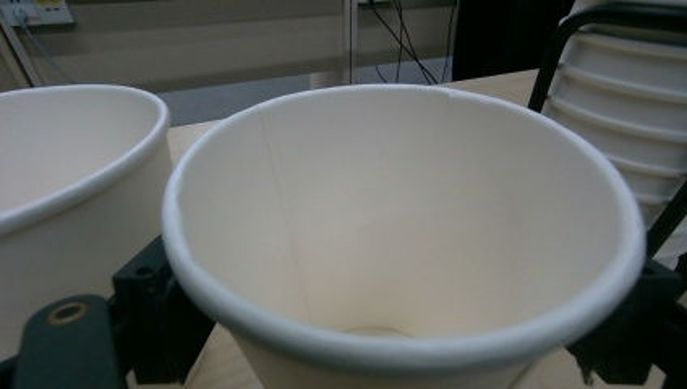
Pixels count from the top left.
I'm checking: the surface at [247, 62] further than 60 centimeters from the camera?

yes

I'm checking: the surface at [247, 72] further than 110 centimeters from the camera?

yes

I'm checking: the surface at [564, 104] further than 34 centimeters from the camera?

no

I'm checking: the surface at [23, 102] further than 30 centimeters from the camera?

no

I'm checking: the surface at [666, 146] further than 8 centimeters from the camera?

yes

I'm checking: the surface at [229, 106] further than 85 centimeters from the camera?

yes

